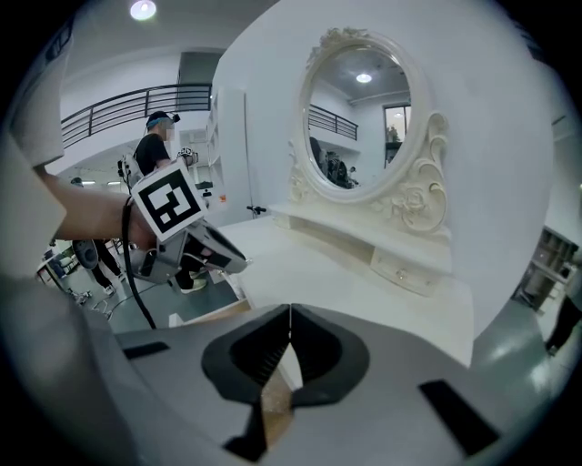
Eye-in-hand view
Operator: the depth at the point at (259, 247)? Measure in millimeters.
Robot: ~494 mm
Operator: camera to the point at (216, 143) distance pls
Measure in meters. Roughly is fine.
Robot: ~1.08 m
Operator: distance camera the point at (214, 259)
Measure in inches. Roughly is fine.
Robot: ~7 in
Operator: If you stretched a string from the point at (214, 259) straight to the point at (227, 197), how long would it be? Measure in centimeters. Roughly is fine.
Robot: ~117 cm
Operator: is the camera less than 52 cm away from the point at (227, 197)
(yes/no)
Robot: no
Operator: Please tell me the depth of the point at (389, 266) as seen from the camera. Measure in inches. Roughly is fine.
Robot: ~11 in
